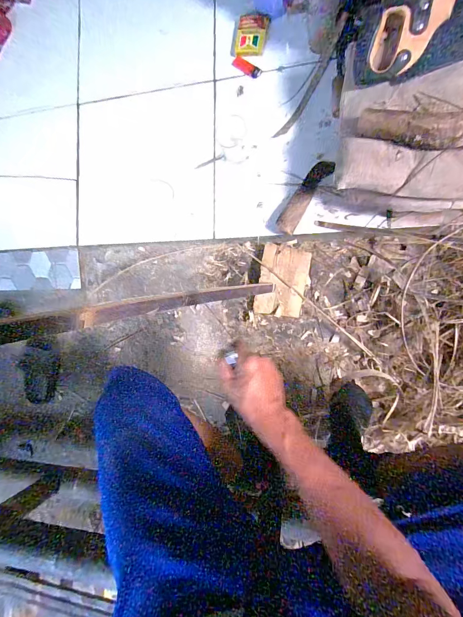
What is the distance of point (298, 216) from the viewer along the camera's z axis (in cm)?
70.2

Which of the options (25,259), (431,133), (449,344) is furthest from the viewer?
(25,259)

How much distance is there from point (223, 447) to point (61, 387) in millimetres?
691

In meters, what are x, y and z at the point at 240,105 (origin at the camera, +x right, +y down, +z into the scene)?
(0.021, -0.488, 0.752)

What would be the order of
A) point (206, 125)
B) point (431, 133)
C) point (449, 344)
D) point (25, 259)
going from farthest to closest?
point (25, 259) → point (206, 125) → point (449, 344) → point (431, 133)

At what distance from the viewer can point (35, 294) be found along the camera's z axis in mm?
931

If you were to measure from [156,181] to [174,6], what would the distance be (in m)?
0.427

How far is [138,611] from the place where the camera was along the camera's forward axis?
1.260 ft

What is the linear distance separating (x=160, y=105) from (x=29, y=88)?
1.581 feet

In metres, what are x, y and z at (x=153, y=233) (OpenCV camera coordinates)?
(-0.208, -0.199, 0.831)

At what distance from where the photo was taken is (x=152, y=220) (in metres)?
0.823

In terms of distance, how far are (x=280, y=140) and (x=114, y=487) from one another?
768 mm

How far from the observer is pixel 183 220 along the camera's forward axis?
31.24 inches

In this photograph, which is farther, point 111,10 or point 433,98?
point 111,10

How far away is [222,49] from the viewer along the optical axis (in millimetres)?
760

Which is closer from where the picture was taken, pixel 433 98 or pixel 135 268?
pixel 433 98

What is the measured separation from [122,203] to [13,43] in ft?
1.981

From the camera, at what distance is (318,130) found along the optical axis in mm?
706

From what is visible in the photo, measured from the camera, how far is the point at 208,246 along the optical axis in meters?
0.815

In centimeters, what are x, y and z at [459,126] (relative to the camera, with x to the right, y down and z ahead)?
(35.0, -27.9, 48.0)

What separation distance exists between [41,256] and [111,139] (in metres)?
0.387

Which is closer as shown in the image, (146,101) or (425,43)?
(425,43)

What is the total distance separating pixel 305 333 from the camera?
0.770 m
